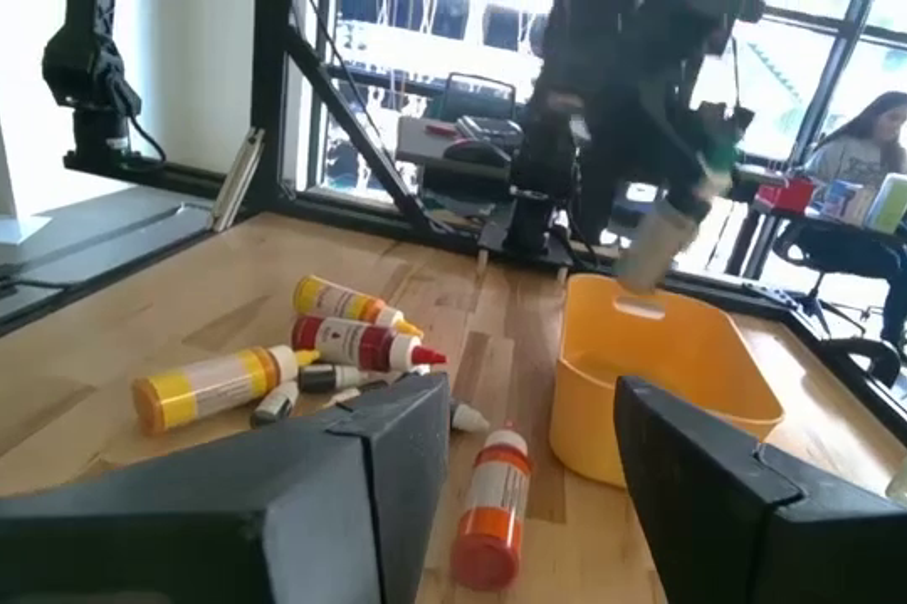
Operator: How much more must the gripper move forward for its fingers to be level with the orange tub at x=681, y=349? (Unit: inches) Round it. Don't use digits.
Robot: Fourteen inches
